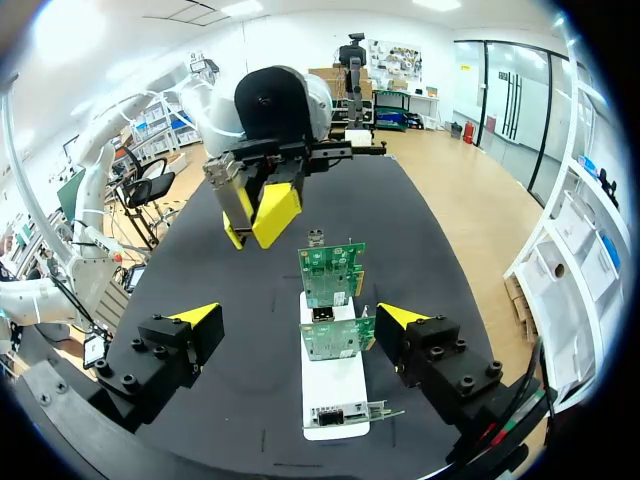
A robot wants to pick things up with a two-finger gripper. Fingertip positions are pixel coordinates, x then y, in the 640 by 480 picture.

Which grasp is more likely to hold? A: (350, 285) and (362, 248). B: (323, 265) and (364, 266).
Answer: A

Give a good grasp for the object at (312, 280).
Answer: [[295, 268], [369, 266]]

